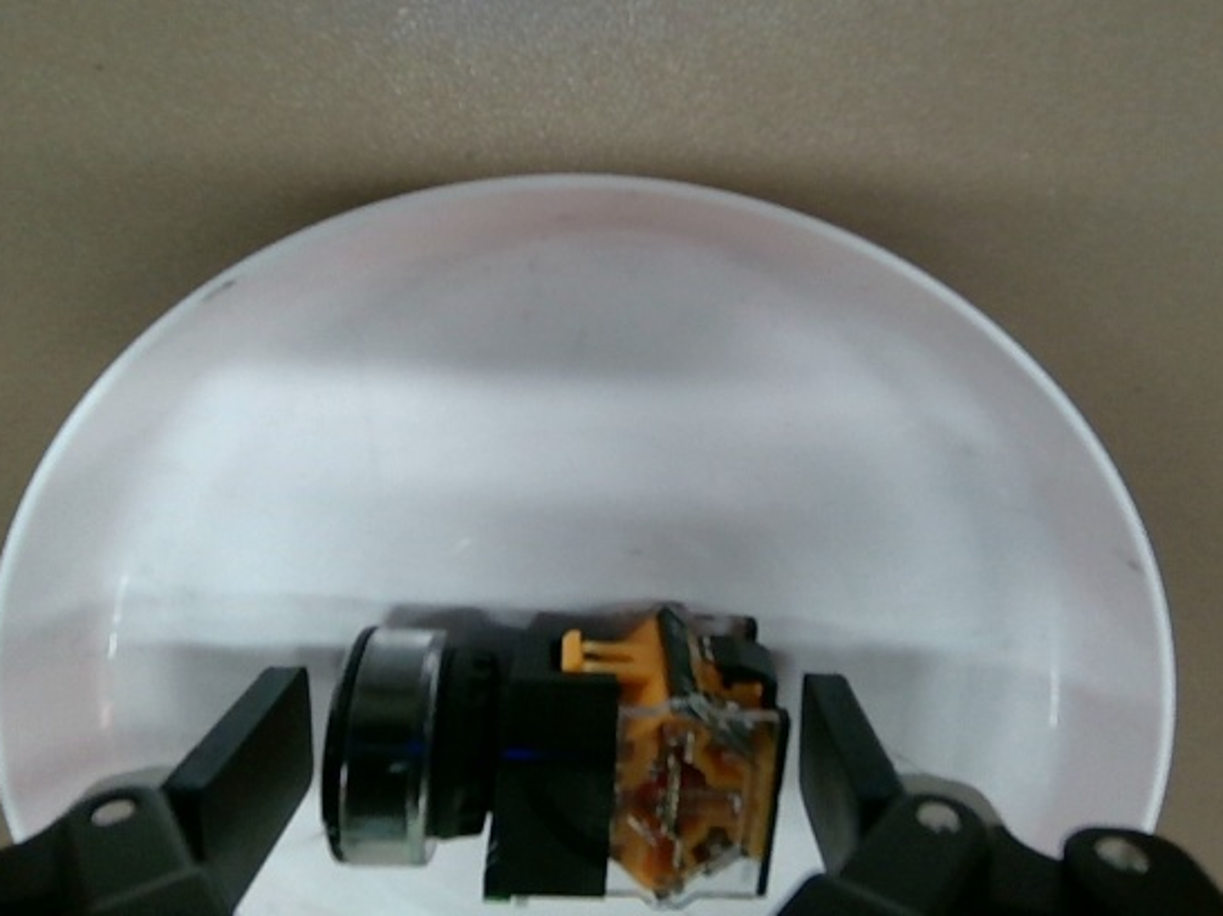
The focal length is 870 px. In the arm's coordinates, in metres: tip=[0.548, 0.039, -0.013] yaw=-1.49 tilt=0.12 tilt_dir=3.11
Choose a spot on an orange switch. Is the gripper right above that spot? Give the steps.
Orange switch: pixel (673, 784)
Going straight down, the gripper lands at: (564, 697)
Gap right in the picture ≈ 0.019 m
Gap up in the picture ≈ 0.009 m (measured parallel to the ground, though from here the point appears below the landing spot)
Picture right, in the arm's axes = (cos(yaw), sin(yaw)) = (cos(-1.49), sin(-1.49)) = (0.081, -0.997)
Picture up, in the arm's axes = (-sin(yaw), cos(yaw)) = (0.997, 0.081)
Move = gap right · picture right + gap up · picture up = 0.019 · (0.081, -0.997) + 0.009 · (0.997, 0.081) = (0.011, -0.018) m
Goal = tip + move = (0.548, 0.039) + (0.011, -0.018) = (0.559, 0.021) m
Distance to move = √(0.011² + (-0.018)²) = 0.021 m
Lined up (within 0.02 m)? 0.021 ≥ 0.02, so no
